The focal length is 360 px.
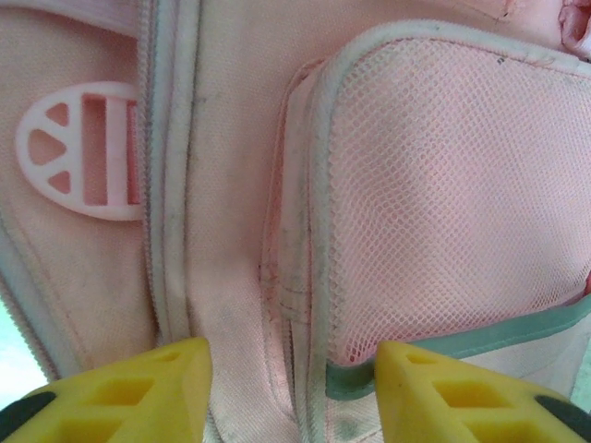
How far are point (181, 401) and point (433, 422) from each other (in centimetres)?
4.7

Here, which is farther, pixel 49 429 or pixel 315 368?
pixel 315 368

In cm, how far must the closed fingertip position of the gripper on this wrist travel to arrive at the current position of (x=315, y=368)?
0.7

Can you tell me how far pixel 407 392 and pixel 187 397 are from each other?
0.045m

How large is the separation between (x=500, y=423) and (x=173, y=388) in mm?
57

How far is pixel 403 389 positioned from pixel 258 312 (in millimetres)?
43

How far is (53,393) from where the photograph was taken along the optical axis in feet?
0.210

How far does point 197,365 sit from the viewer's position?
81mm

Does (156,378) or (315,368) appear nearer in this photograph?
(156,378)

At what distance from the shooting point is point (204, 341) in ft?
0.287

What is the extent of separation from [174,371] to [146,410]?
13mm

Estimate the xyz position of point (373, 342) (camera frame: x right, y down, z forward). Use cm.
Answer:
(2.3, 3.2, 9.8)

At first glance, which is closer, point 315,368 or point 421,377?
point 421,377

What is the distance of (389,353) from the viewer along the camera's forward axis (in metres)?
0.083

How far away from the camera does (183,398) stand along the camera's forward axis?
2.85 inches

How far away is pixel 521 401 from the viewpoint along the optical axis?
0.062 metres

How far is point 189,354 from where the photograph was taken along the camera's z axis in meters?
0.080

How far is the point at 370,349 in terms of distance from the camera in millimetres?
98

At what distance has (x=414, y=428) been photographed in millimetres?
67

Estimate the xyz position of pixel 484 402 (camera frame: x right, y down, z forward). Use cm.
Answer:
(3.7, 3.4, 6.9)

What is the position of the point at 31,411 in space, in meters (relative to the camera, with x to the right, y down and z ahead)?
(-0.042, 0.030, 0.059)

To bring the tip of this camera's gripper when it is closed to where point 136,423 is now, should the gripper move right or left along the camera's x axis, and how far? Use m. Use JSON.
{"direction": "left", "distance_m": 0.025}

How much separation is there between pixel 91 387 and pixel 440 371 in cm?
6.8

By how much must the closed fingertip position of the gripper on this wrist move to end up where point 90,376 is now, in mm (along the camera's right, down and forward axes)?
(-40, -5, -24)
